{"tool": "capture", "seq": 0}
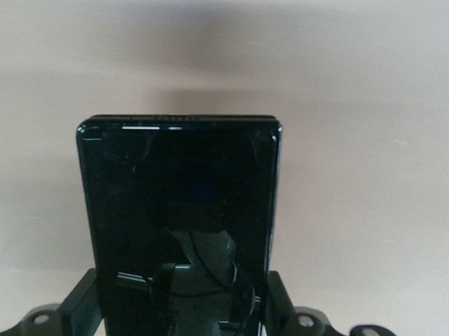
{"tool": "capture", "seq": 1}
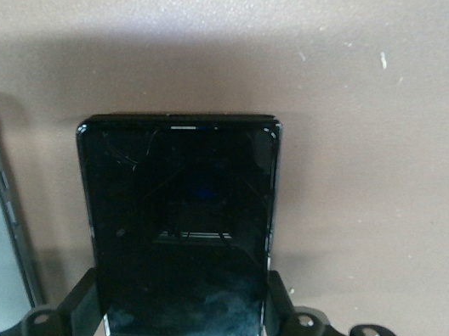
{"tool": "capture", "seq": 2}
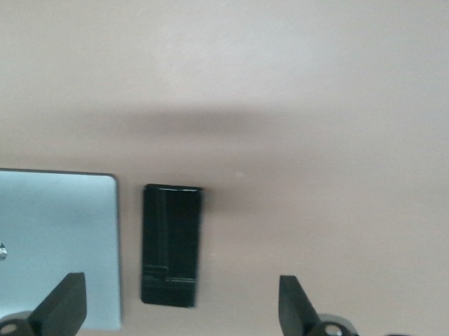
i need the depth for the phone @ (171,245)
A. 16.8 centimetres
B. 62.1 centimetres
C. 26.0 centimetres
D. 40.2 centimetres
D.
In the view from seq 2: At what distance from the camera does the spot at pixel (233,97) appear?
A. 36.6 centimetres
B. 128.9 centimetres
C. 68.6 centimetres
A.
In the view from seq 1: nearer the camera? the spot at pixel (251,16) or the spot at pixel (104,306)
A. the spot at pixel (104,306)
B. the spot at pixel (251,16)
B.
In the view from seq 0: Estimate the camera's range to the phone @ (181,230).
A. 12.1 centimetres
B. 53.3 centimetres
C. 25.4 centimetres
A.
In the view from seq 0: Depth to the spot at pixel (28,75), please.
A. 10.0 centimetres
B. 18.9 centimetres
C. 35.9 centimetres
B.
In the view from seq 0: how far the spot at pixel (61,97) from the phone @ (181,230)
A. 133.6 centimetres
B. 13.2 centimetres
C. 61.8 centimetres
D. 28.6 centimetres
B.
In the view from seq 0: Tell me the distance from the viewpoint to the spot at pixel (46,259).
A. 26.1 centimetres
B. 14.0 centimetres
A.
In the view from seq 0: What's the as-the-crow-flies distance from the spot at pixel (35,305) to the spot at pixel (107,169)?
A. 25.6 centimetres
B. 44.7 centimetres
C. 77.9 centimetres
A.
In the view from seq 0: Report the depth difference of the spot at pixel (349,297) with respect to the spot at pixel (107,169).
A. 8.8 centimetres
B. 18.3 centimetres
B.
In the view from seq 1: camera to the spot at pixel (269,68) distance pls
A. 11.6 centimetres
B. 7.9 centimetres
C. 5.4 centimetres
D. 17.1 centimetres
A.
